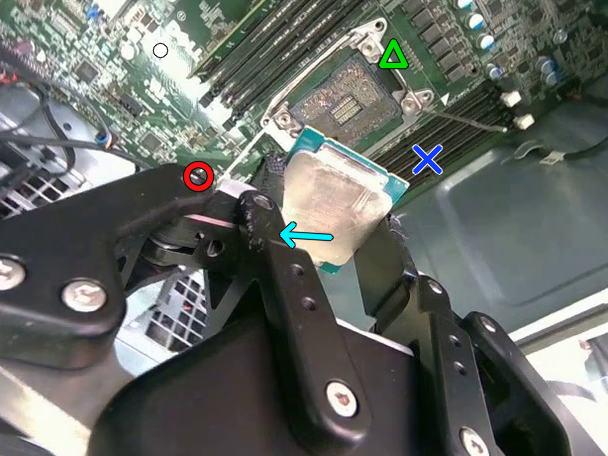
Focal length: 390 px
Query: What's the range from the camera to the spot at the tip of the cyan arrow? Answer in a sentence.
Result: Measured from the camera, the spot at the tip of the cyan arrow is 10.3 centimetres away.
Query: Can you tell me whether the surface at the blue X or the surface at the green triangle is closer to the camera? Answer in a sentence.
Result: From the camera's viewpoint, the closer of the surface at the blue X and the surface at the green triangle is the surface at the green triangle.
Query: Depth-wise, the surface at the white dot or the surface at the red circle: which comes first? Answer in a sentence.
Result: Between the surface at the white dot and the surface at the red circle, the lens is nearest to the surface at the red circle.
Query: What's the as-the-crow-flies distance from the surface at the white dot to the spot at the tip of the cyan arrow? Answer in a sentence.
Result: The spot at the tip of the cyan arrow lies at a distance from the surface at the white dot of about 20.4 centimetres.
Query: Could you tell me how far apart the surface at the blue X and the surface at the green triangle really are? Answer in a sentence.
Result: distance from the surface at the blue X to the surface at the green triangle is roughly 7.9 centimetres
